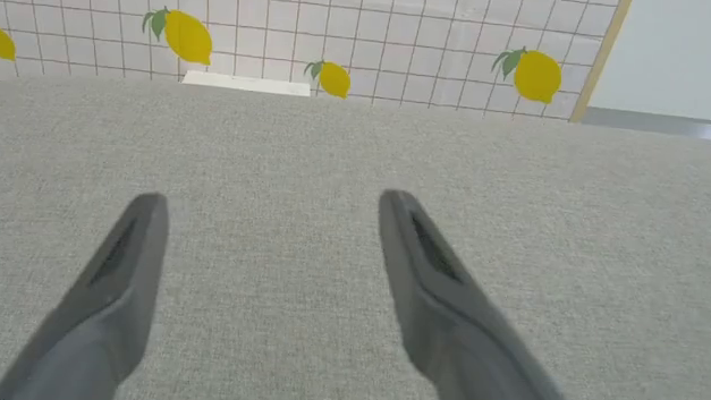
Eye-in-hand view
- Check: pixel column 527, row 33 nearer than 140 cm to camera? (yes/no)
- Yes.
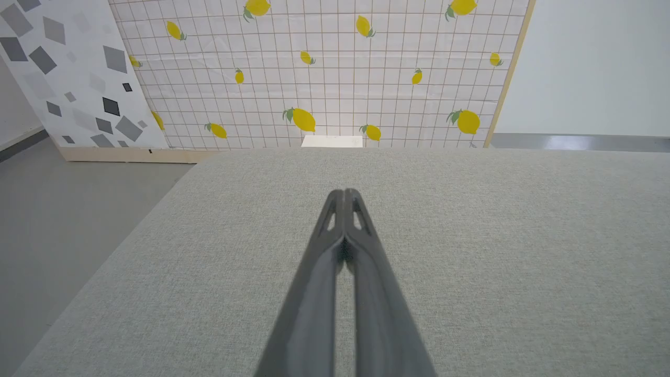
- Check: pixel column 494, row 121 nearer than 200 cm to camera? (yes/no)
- Yes.
